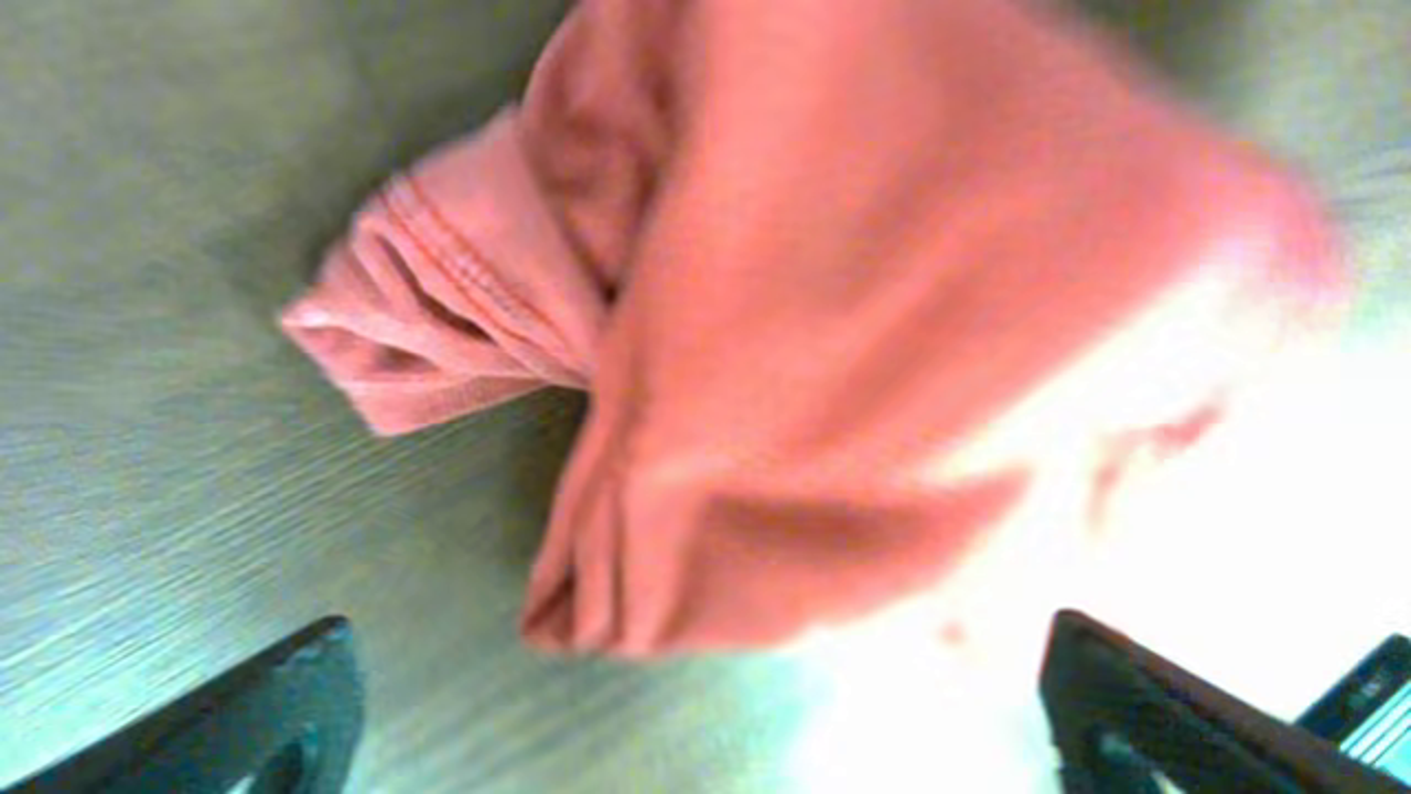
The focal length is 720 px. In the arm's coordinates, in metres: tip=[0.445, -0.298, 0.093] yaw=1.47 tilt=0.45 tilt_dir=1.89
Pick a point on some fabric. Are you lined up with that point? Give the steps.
Fabric: pixel (894, 256)
Where the gripper would land: (547, 429)
Error right in the picture ~ 0.074 m
Error up in the picture ~ 0.046 m
Picture right, in the arm's axes = (cos(yaw), sin(yaw)) = (cos(1.47), sin(1.47)) = (0.101, 0.995)
Picture up, in the arm's axes = (-sin(yaw), cos(yaw)) = (-0.995, 0.101)
Move = error right * picture right + error up * picture up = 0.074 * (0.101, 0.995) + 0.046 * (-0.995, 0.101) = (-0.038, 0.078) m
New position = tip + move = (0.445, -0.298) + (-0.038, 0.078) = (0.407, -0.220) m
Distance to move = sqrt((-0.038)**2 + 0.078**2) = 0.087 m
Lined up (within 0.02 m)? 0.087 >= 0.02, so no
